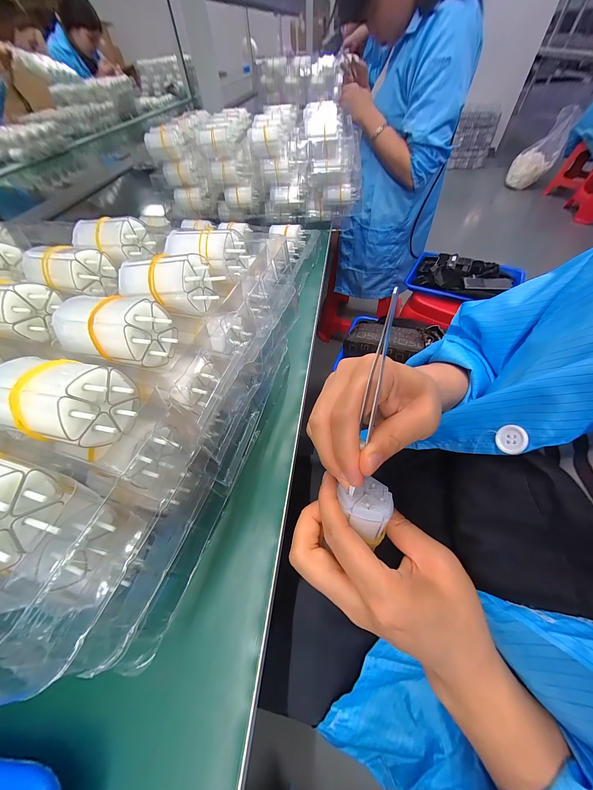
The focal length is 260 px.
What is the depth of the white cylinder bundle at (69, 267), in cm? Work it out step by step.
Edges: (21, 267), (117, 272)
True size ≈ 7.4 cm
Size in the image = √((117 - 21)² + (272 - 267)²) = 96 px
Depth = focal length · true size / size in the image = 260 · 7.4 / 96 = 20.0 cm
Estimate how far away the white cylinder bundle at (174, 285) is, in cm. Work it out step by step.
Edges: (118, 292), (218, 294)
True size ≈ 7.0 cm
Size in the image = √((218 - 118)² + (294 - 292)²) = 100 px
Depth = focal length · true size / size in the image = 260 · 7.0 / 100 = 18.2 cm
